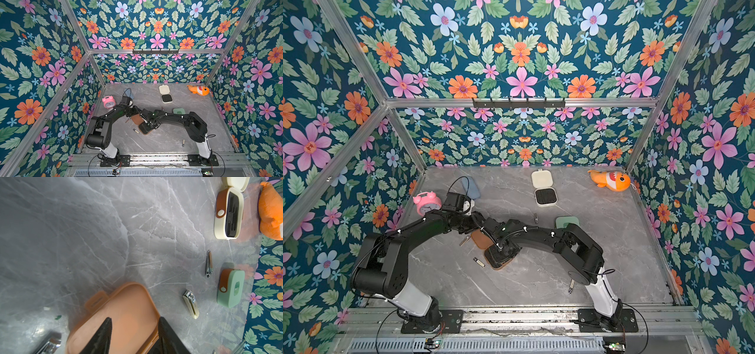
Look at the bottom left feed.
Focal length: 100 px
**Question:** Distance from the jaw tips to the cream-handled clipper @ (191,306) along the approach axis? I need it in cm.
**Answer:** Roughly 9.2 centimetres.

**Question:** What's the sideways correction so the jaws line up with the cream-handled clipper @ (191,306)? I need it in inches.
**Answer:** Looks like 4.7 inches right.

